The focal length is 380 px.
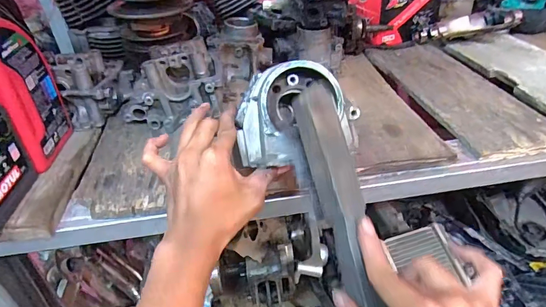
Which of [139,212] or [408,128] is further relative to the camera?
[408,128]

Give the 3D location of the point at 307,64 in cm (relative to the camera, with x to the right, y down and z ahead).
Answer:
(3.5, -9.0, 38.7)

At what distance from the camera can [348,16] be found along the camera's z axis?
699 mm

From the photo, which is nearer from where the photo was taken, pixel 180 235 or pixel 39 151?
pixel 180 235

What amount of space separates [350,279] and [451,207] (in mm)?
881

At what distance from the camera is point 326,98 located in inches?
13.58

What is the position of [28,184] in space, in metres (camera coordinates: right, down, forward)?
(-0.306, 0.039, 0.475)

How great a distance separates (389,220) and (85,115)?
0.708 m

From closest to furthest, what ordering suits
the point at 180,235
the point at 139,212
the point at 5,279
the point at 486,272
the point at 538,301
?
the point at 486,272 → the point at 180,235 → the point at 139,212 → the point at 5,279 → the point at 538,301

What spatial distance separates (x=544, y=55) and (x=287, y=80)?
2.035 ft

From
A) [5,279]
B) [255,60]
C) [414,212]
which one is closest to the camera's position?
[5,279]

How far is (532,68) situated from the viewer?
70.9 cm

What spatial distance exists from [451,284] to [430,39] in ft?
2.250

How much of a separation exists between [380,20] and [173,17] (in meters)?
0.446

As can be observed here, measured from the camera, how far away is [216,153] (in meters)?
0.348

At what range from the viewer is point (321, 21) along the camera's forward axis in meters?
0.695

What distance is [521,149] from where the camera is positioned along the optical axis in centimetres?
52.0

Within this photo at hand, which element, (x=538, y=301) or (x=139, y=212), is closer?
(x=139, y=212)

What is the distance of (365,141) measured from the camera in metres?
0.539

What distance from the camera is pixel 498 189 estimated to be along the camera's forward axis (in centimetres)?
105.2

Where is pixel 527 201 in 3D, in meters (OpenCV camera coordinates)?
(0.660, 0.124, 0.989)

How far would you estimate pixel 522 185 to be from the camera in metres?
0.998

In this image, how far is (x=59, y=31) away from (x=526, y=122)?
863mm
